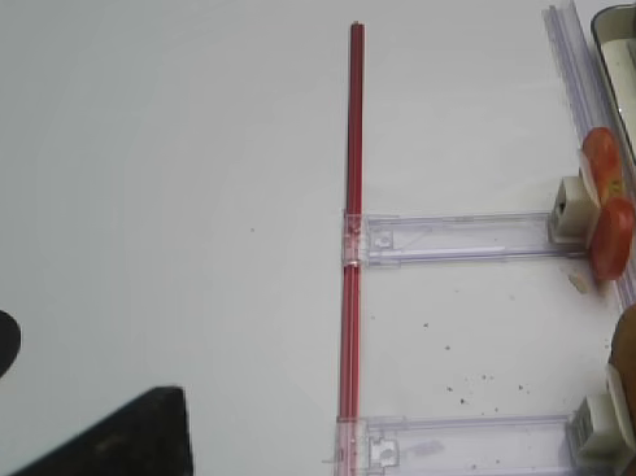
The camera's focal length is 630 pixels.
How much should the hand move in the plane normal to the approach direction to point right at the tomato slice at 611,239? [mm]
right by 109, down by 34

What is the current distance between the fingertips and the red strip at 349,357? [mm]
245

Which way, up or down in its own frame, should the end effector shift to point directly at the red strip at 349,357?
down

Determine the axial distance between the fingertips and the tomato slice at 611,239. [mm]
225

